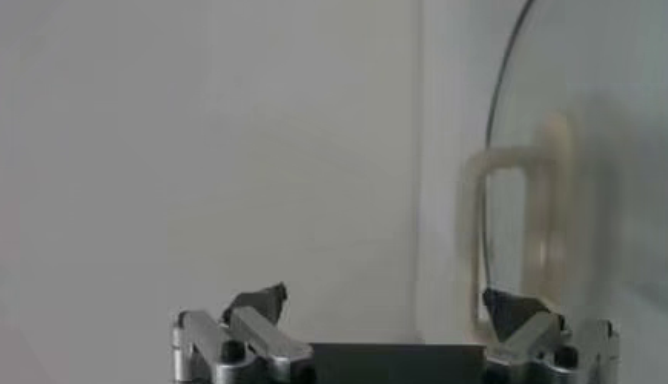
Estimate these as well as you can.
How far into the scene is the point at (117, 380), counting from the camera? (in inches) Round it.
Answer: 25 inches
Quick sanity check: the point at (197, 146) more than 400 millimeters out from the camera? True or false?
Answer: true
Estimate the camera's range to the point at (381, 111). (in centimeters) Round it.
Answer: 57 centimeters
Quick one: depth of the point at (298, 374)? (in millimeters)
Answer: 154 millimeters
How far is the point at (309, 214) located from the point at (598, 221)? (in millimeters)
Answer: 395 millimeters
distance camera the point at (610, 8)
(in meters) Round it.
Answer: 0.22 meters
